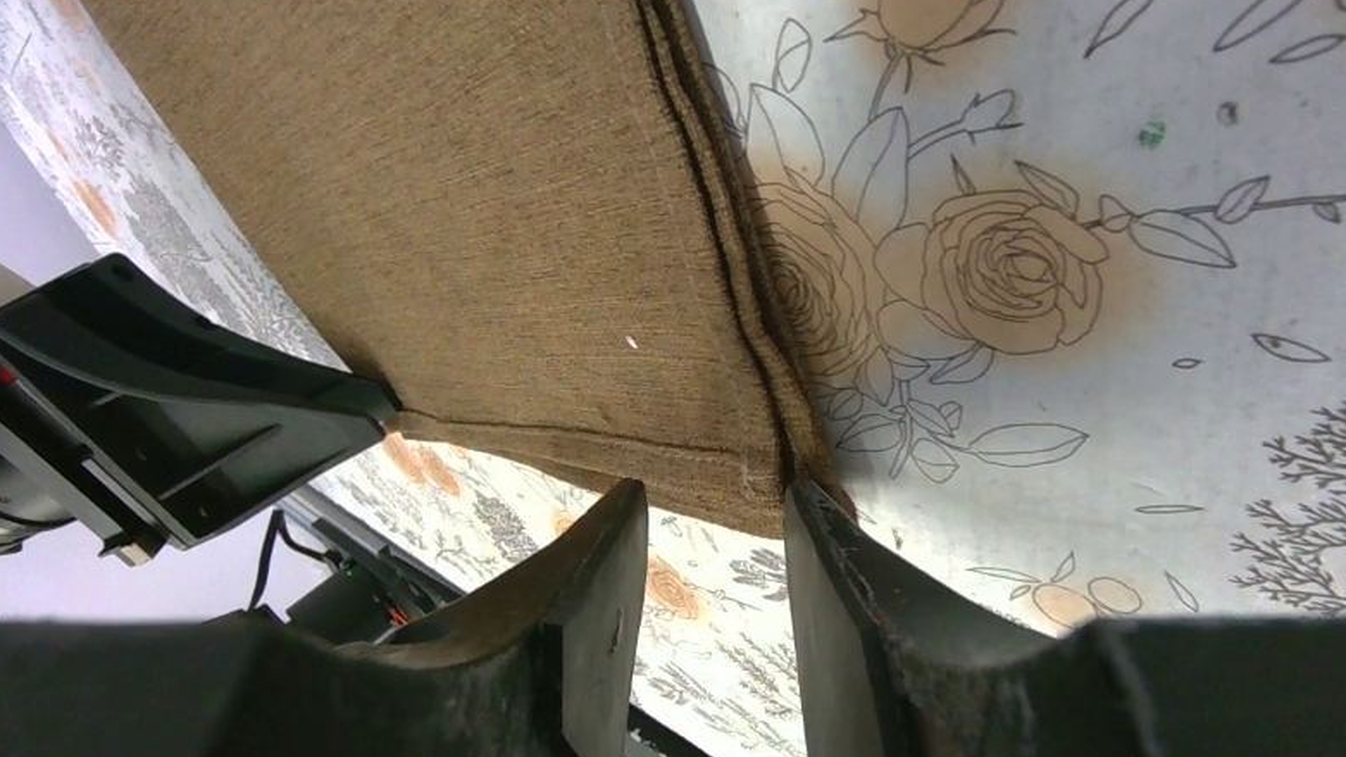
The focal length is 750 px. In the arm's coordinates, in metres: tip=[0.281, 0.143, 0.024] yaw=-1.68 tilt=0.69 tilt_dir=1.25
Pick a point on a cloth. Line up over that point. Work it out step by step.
Cloth: pixel (450, 133)
Spot straight below the gripper: (755, 453)
Error right in the picture ≈ -0.091 m
Error up in the picture ≈ 0.044 m
Picture right, in the arm's axes = (cos(yaw), sin(yaw)) = (cos(-1.68), sin(-1.68)) = (-0.109, -0.994)
Picture up, in the arm's axes = (-sin(yaw), cos(yaw)) = (0.994, -0.109)
Move = error right · picture right + error up · picture up = -0.091 · (-0.109, -0.994) + 0.044 · (0.994, -0.109) = (0.054, 0.086) m
New position = tip + move = (0.281, 0.143) + (0.054, 0.086) = (0.335, 0.229) m
Length of the move = √(0.054² + 0.086²) = 0.102 m
Lined up already (within 0.02 m)? 0.102 ≥ 0.02, so no
